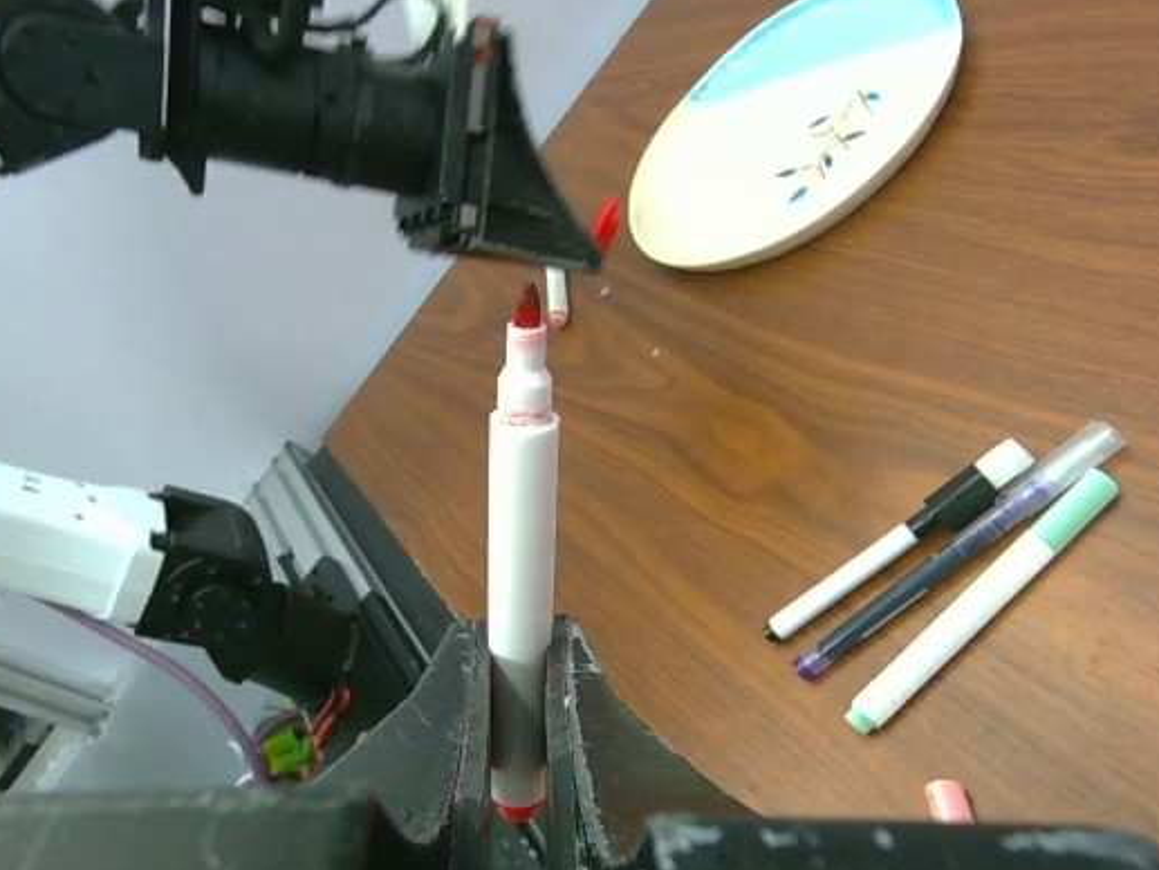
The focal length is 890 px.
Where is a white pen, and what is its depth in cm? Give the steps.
Pixel: (971, 492)
Edge pixels: (779, 640), (1025, 451)
Size in pixels = √((1025 - 779)² + (640 - 451)²) = 310 px
Physical size ≈ 11.5 cm
Depth = focal length × physical size / size in pixels = 890 × 11.5 / 310 = 33.0 cm
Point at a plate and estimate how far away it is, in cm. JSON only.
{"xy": [796, 126], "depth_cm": 50.4}
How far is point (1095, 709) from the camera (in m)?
0.278
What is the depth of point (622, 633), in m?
0.430
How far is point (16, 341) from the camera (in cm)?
66.5
